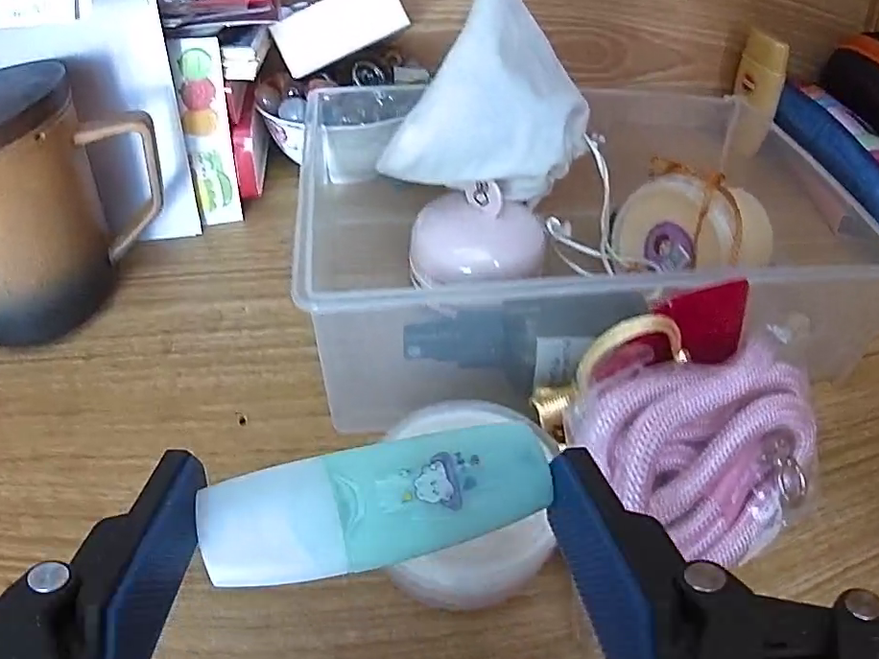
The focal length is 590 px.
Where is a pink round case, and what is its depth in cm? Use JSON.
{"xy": [476, 254], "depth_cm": 24.4}
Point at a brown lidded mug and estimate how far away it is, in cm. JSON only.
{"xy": [15, 216], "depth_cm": 20.8}
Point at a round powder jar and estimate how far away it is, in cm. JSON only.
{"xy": [471, 571], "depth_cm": 15.5}
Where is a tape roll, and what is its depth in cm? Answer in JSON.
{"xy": [692, 230], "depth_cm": 22.3}
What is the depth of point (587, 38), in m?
0.38
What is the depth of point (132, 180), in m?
0.27
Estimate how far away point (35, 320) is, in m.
0.24
